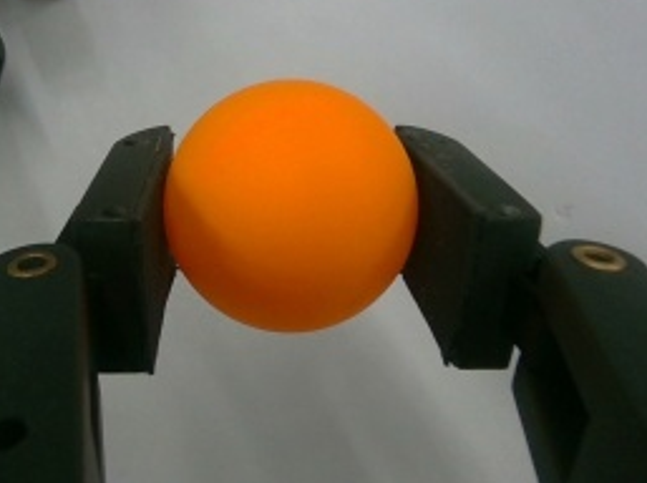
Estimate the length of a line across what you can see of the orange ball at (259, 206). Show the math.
True size ~ 4.0 cm
Endpoints: (164, 206), (416, 206)
Apparent size = 416 - 164 = 252 px
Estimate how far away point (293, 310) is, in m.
0.08
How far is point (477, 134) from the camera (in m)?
0.18
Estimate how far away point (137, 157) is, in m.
0.10
